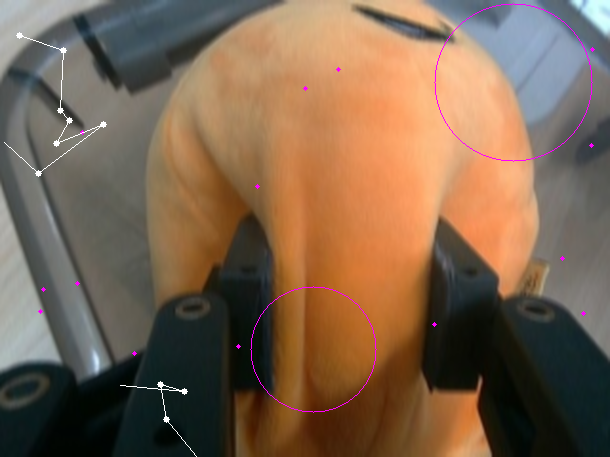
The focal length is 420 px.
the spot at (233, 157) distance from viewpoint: 91 mm.
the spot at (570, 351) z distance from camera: 61 mm.
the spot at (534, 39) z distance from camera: 283 mm.
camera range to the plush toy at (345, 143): 83 mm.
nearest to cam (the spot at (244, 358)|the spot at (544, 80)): The spot at (244, 358).
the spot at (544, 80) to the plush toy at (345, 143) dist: 253 mm.
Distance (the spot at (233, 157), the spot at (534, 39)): 282 mm.
